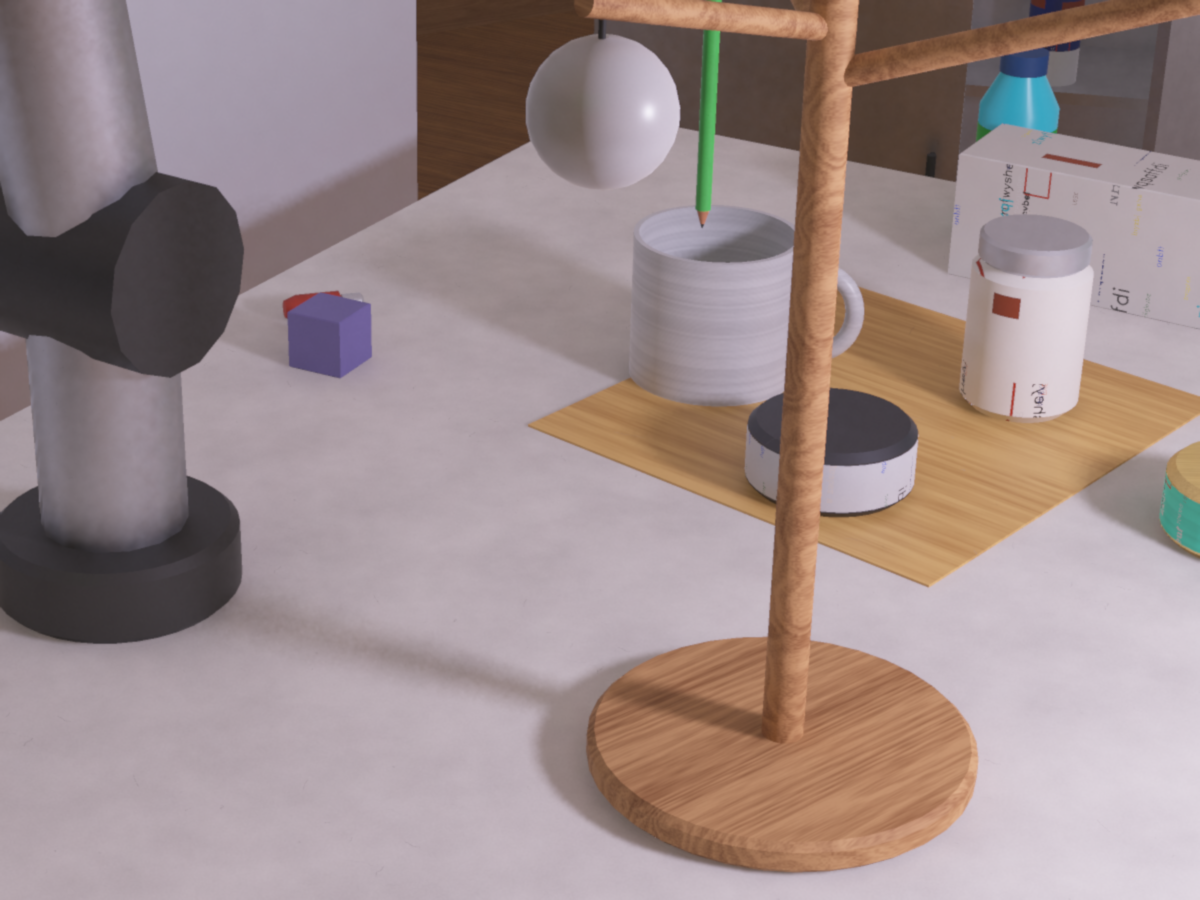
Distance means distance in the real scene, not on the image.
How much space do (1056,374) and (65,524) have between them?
1.722 feet

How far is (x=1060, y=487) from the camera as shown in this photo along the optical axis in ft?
3.962

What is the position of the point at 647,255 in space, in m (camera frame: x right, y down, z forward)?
(0.025, -0.103, 1.269)

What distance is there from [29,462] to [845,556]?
0.412 m

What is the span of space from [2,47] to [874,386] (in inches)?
21.75

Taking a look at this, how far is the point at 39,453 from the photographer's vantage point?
1044mm

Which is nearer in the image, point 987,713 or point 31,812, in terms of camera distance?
point 31,812

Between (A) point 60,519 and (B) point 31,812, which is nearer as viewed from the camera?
(B) point 31,812

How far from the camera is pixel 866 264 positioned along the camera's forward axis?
1.483 metres

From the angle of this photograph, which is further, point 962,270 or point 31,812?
point 962,270

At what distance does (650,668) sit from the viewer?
101.4 centimetres

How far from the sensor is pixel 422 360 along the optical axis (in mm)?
1332

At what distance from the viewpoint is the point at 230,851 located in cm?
91.2

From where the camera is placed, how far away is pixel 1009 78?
58.98 inches

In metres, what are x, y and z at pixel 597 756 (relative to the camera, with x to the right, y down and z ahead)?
(-0.001, 0.122, 0.955)

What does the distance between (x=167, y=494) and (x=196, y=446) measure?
174mm

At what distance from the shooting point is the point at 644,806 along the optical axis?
924mm
